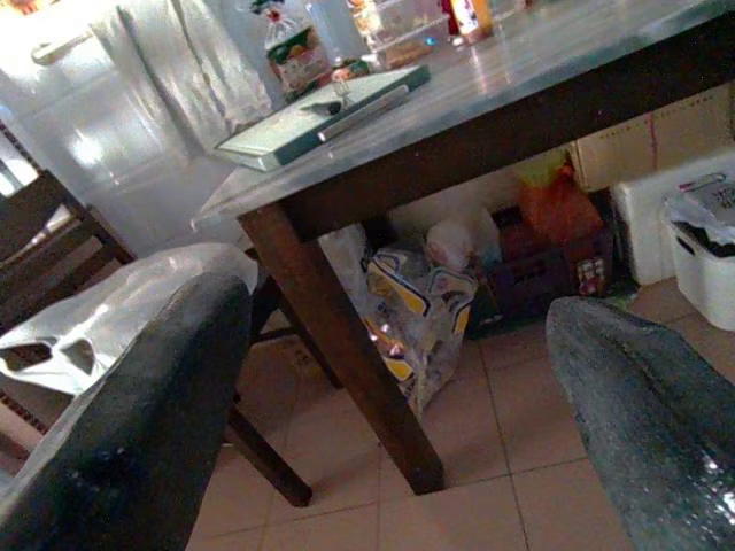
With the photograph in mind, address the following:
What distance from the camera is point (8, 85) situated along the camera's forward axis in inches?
45.76

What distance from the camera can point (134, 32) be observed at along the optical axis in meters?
1.051

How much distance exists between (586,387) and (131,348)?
0.077m

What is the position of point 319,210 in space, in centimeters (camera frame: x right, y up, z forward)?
(-6.6, 8.5, 59.9)

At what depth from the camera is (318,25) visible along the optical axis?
1011mm

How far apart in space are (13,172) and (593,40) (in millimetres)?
1382

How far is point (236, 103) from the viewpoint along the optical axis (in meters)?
1.103

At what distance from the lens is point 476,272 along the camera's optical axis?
113.7cm

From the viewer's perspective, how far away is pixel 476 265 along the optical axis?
1151mm

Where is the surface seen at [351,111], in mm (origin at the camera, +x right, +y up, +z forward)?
(-25, 216, 610)

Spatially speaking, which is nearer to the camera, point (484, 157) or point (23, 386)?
point (484, 157)

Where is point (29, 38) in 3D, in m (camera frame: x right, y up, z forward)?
(-0.806, 0.563, 1.094)

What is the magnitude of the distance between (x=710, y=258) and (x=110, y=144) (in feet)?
4.621

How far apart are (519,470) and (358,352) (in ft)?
1.410

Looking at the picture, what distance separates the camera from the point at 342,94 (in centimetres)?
69.6

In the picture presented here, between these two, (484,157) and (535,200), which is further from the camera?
(535,200)

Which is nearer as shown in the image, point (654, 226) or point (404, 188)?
point (404, 188)

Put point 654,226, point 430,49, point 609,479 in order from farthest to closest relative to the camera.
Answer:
1. point 654,226
2. point 430,49
3. point 609,479

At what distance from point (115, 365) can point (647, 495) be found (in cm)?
7.9

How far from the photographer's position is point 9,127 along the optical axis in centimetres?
121.8

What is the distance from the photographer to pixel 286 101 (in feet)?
3.427

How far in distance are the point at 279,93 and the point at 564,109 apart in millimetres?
773

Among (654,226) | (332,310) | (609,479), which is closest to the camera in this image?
(609,479)
